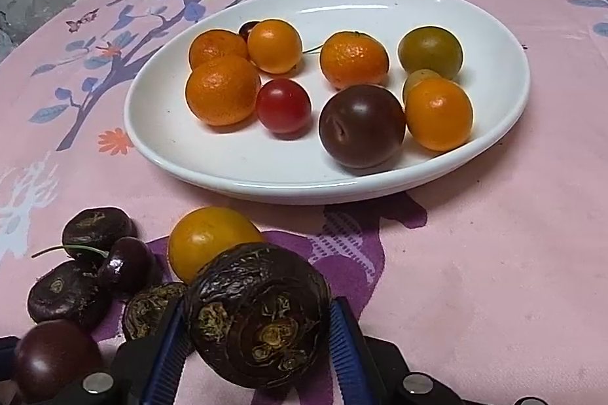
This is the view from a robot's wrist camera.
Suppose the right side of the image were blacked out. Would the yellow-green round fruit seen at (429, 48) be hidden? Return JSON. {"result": "yes"}
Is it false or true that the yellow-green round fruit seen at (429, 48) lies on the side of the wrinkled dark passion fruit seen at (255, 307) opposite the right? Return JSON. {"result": "false"}
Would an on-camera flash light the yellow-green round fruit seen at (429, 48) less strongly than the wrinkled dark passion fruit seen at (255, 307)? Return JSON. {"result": "yes"}
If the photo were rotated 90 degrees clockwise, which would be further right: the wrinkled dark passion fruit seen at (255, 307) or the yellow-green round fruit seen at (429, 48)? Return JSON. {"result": "the yellow-green round fruit"}
